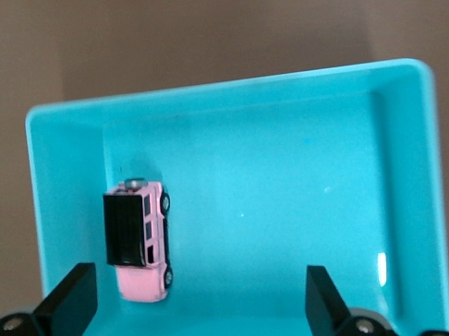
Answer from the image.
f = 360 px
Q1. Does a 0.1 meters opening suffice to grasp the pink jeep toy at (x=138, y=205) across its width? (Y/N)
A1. Y

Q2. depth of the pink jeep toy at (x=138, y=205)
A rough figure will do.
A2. 33 centimeters

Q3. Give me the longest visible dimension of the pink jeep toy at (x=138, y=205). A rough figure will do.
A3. 13 centimeters

